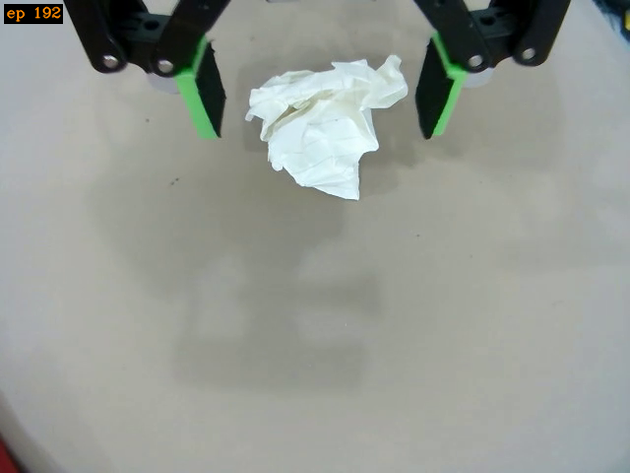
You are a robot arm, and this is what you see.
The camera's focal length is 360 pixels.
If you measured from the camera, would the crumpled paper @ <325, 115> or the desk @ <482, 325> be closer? the crumpled paper
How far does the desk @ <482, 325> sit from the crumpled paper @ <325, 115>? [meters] about 0.114 meters
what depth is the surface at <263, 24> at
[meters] about 0.171 meters
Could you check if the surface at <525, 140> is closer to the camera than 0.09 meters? nope
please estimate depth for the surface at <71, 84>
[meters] about 0.159 meters
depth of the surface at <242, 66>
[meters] about 0.165 meters
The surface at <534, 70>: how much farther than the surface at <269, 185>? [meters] about 0.025 meters
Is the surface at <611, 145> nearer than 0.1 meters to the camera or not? nope
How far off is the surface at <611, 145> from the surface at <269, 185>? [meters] about 0.222 meters
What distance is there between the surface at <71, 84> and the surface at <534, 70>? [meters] about 0.277 meters
